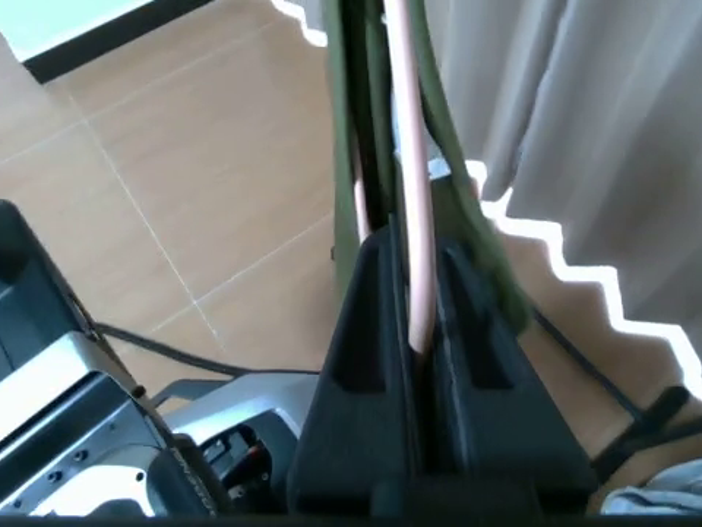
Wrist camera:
the point at (x=688, y=46) range from camera - 59.9 cm
the point at (x=645, y=245)-the point at (x=198, y=496) closer to camera - the point at (x=198, y=496)
the point at (x=688, y=46)–the point at (x=284, y=337) distance - 89.7 cm
camera depth of the point at (x=195, y=150) - 136.5 cm
camera depth of the point at (x=284, y=337) - 109.3 cm
farther from viewpoint the point at (x=632, y=334) vs the point at (x=223, y=270) - the point at (x=223, y=270)
dist the point at (x=632, y=334) to the point at (x=195, y=150) - 120.6 cm
